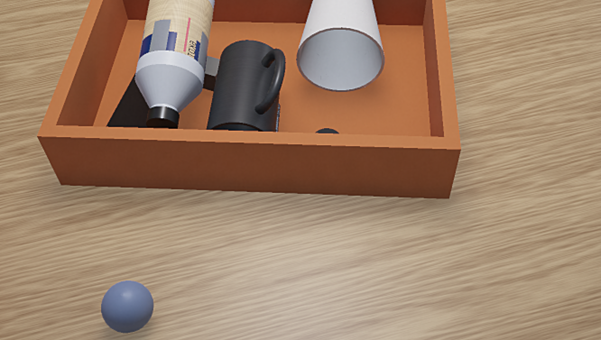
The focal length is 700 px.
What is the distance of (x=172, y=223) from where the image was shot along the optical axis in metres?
0.66

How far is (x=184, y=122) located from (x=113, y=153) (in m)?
0.11

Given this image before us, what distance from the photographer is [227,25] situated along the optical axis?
2.701 feet

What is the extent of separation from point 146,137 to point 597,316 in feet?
1.37

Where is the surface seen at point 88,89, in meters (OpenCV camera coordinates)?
(-0.219, -0.083, 0.715)

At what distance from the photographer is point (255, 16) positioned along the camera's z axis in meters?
0.82

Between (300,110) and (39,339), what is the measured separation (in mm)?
336

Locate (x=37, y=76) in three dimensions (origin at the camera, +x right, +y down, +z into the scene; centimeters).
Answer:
(-29.8, -10.6, 78.4)

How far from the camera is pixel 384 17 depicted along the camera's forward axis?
80.8cm

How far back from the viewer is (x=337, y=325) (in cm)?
59.0

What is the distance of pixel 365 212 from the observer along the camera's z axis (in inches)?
25.95

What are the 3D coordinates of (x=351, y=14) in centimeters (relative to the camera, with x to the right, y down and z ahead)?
(5.1, -15.6, 69.7)

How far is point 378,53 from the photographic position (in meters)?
0.73

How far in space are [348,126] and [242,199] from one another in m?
0.14

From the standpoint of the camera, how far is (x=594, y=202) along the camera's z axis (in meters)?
0.66

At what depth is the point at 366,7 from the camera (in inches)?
28.44
